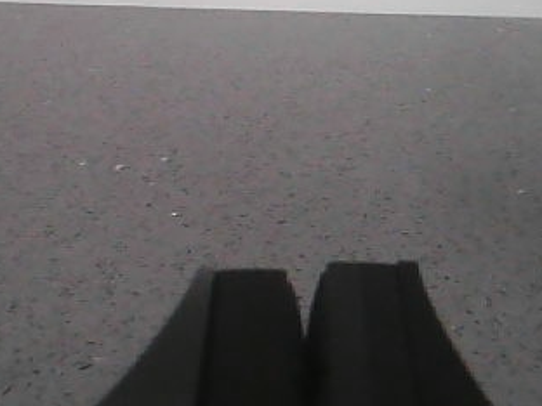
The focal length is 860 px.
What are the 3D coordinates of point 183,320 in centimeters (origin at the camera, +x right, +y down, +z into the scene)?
(-1.0, 1.3, 10.1)

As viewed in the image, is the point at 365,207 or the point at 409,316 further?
the point at 365,207

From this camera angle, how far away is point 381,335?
0.097 m

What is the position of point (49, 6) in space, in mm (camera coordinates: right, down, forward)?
(-164, -146, 634)

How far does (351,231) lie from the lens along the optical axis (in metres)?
0.358

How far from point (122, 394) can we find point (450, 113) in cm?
40.6

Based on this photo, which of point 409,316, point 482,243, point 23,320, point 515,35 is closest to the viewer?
point 409,316

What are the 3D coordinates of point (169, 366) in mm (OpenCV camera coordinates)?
(-10, 17, 91)

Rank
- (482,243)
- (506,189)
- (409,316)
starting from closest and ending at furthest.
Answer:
(409,316) < (482,243) < (506,189)

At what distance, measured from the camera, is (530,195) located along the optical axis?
1.277 ft

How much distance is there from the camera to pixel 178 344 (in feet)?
0.314

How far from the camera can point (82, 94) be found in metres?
0.485

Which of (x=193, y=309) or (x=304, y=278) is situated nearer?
(x=193, y=309)

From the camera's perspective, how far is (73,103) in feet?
1.557

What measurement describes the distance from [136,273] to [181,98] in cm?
17.7

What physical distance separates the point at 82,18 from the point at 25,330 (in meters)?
0.358

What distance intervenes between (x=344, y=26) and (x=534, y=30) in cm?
13.7

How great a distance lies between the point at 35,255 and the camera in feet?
1.113

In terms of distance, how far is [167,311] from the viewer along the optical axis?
1.008 feet

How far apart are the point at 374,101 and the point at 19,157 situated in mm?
194

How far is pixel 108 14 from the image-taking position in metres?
0.613

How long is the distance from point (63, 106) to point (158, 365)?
0.397 m

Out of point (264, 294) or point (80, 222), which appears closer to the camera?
point (264, 294)
